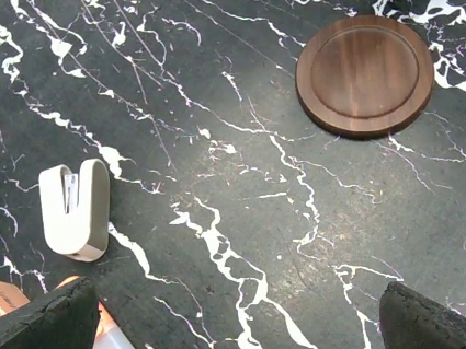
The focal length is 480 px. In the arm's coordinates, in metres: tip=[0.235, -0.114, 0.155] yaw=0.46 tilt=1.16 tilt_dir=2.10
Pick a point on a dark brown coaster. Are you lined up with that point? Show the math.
Dark brown coaster: pixel (364, 69)
Going straight down, the gripper lands at: (274, 325)
Offset right in the image ≈ 0.062 m
Offset up in the image ≈ 0.165 m
Image right, in the arm's axes = (cos(yaw), sin(yaw)) = (cos(0.46), sin(0.46)) = (0.896, 0.444)
Image up, in the arm's axes = (-sin(yaw), cos(yaw)) = (-0.444, 0.896)
Move = offset right × image right + offset up × image up = 0.062 × (0.896, 0.444) + 0.165 × (-0.444, 0.896) = (-0.018, 0.175) m
Target = tip + move = (0.235, -0.114) + (-0.018, 0.175) = (0.217, 0.061) m
Distance to move = √((-0.018)² + 0.175²) = 0.176 m
Lined up (within 0.02 m)? 0.176 ≥ 0.02, so no
